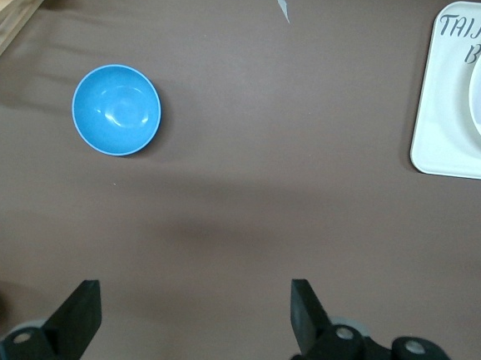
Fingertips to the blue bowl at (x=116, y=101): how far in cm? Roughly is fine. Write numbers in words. forty-one centimetres
